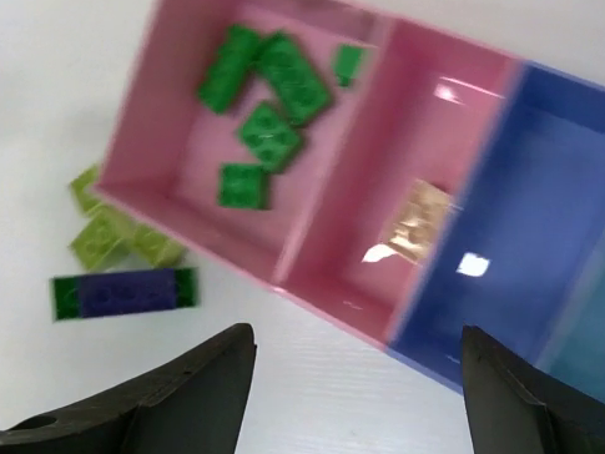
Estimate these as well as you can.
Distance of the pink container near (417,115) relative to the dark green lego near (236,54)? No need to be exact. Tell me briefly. The distance is about 135 mm.
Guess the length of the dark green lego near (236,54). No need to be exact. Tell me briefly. I make the dark green lego near (236,54) about 61 mm.
